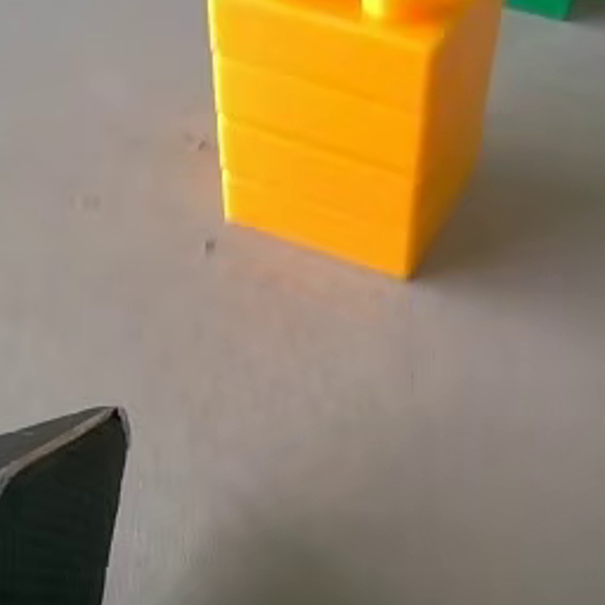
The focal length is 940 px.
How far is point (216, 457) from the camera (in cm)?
11.9
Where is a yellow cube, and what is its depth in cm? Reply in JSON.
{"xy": [355, 95], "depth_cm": 12.5}
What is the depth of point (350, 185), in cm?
13.5
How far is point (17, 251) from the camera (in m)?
0.142
